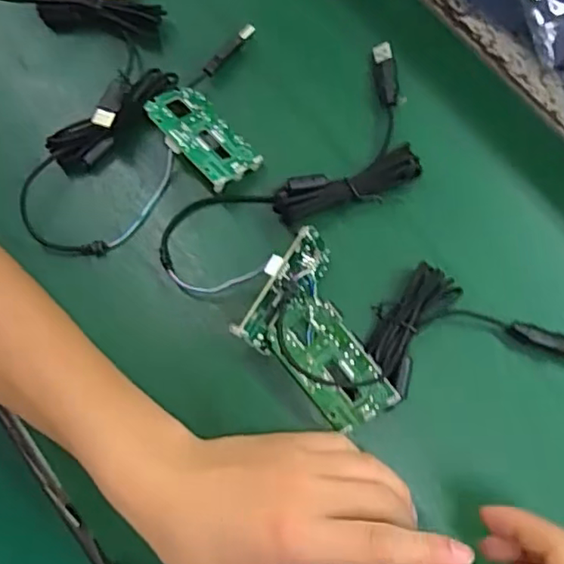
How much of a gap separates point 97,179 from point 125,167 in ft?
0.073

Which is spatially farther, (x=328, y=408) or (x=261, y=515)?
(x=328, y=408)

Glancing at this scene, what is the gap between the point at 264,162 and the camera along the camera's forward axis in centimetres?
40.4

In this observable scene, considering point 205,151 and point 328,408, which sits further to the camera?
point 205,151

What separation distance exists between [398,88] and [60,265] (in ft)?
0.883

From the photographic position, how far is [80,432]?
31.1 centimetres

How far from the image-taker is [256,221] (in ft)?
1.317

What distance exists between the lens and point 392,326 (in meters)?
0.366

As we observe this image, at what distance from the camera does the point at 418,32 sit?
427 mm

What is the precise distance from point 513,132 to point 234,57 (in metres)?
0.205

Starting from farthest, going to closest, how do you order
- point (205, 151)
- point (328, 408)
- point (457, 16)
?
point (457, 16) → point (205, 151) → point (328, 408)

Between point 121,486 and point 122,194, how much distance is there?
0.646 feet

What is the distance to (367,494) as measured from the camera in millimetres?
313

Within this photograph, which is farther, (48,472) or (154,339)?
(154,339)

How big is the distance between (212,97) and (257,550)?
29.6 centimetres

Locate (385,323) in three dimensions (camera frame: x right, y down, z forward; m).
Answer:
(0.066, 0.026, 0.371)

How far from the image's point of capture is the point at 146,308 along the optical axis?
39.7 centimetres

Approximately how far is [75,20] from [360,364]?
13.01 inches

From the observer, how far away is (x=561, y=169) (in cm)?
39.8

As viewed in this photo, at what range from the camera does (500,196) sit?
408 mm

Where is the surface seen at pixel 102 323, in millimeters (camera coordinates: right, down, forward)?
(-125, 29, 402)

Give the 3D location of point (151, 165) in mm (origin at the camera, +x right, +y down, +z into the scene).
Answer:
(-92, -83, 409)

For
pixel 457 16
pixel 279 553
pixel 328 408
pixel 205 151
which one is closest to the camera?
pixel 279 553
